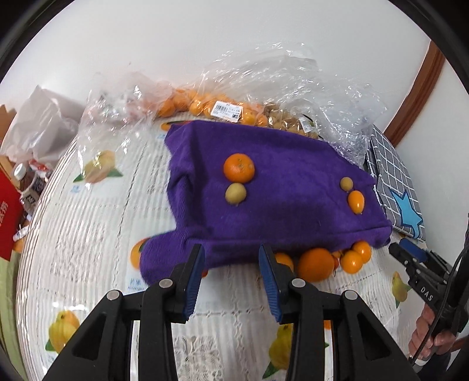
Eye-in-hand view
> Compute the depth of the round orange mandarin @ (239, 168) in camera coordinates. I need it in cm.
around 22.5 cm
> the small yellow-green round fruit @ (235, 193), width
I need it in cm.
around 2.7 cm
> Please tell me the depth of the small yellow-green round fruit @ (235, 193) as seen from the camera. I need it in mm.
around 211 mm
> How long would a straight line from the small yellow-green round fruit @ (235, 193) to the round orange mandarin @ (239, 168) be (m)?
around 0.036 m
